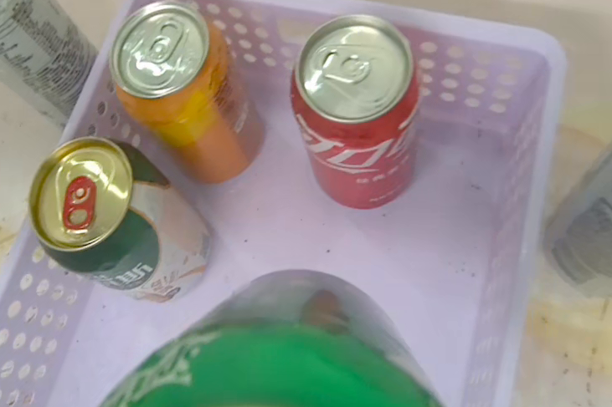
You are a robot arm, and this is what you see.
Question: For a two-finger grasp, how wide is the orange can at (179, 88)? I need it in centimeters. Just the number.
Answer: 5.6

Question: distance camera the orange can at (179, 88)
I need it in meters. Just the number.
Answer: 0.282

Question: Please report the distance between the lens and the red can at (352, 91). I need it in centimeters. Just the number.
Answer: 26.5

